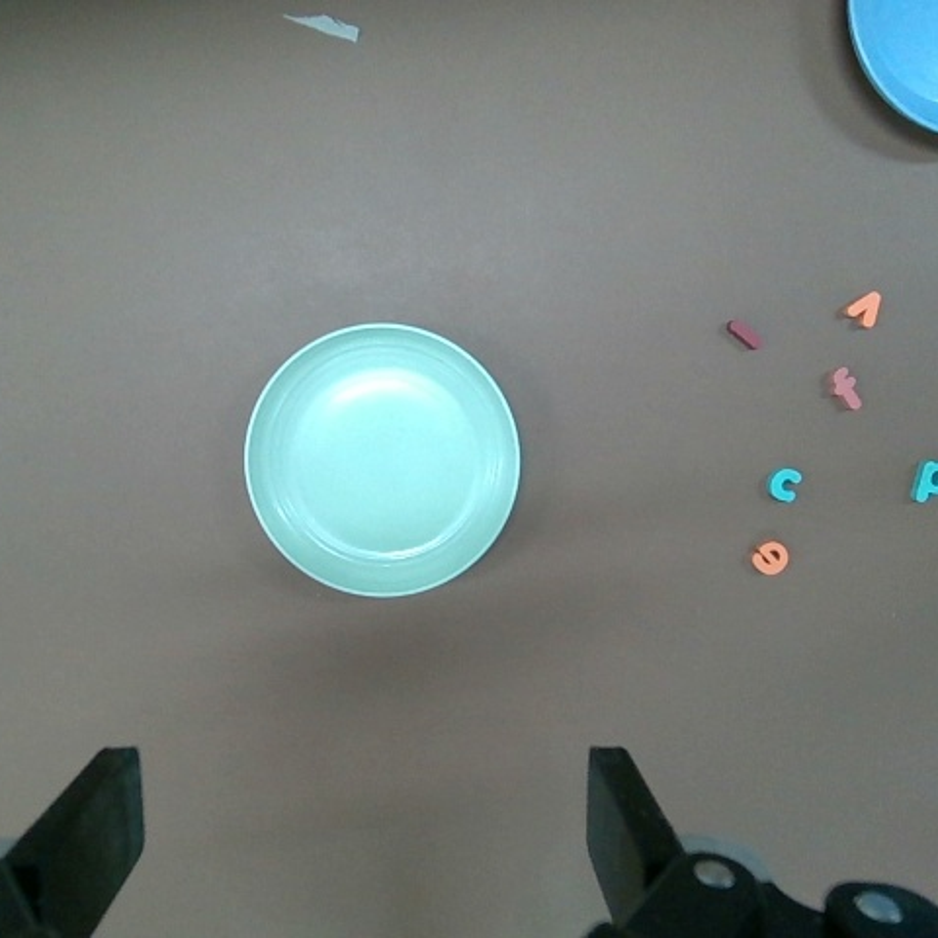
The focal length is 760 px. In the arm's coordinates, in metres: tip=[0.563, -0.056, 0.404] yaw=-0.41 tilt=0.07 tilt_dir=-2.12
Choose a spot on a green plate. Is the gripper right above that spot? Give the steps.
Green plate: at (380, 454)
Going straight down, the gripper lands at: (406, 475)
Gap right in the image ≈ -0.019 m
Gap up in the image ≈ 0.016 m
Image right, in the arm's axes = (cos(yaw), sin(yaw)) = (cos(-0.41), sin(-0.41)) = (0.917, -0.399)
Image up, in the arm's axes = (-sin(yaw), cos(yaw)) = (0.399, 0.917)
Move = gap right × image right + gap up × image up = -0.019 × (0.917, -0.399) + 0.016 × (0.399, 0.917) = (-0.011, 0.022) m
Goal = tip + move = (0.563, -0.056) + (-0.011, 0.022) = (0.552, -0.034) m
Length of the move = √((-0.011)² + 0.022²) = 0.025 m
Lined up (within 0.02 m)? 0.025 ≥ 0.02, so no
